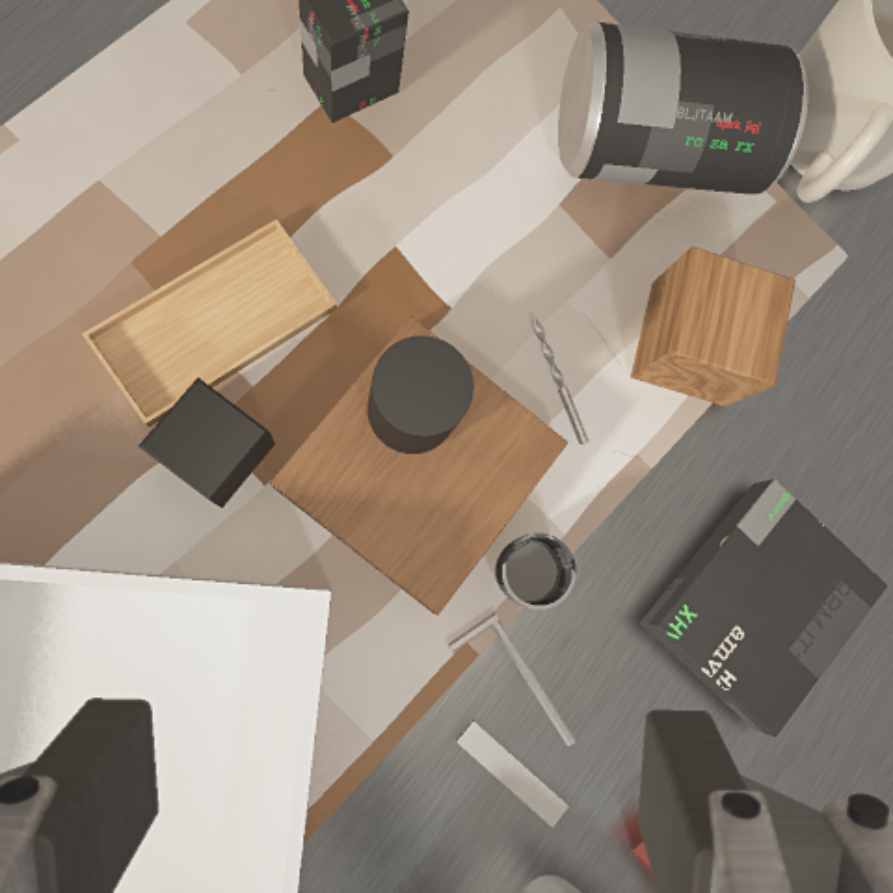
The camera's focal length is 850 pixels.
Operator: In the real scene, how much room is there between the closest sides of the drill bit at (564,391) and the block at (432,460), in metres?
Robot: 0.011 m.
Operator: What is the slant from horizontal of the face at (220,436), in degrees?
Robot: 0 deg.
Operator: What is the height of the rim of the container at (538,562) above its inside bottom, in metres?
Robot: 0.024 m.
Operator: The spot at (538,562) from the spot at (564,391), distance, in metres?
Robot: 0.090 m.
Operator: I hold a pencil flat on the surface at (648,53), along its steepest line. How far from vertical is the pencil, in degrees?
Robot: 80 deg.
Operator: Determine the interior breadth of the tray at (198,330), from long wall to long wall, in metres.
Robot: 0.049 m.
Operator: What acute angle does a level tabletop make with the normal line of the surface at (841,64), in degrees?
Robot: 3 deg.
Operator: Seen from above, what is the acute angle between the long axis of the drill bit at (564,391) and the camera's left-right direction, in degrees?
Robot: 69 deg.
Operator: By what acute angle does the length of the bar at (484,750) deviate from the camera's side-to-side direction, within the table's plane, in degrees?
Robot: 42 deg.
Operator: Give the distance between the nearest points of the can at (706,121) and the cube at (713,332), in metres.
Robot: 0.043 m.
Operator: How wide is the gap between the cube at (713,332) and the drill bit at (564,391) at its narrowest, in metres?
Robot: 0.035 m.
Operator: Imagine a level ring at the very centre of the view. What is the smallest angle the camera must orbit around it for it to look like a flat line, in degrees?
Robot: 79 deg.
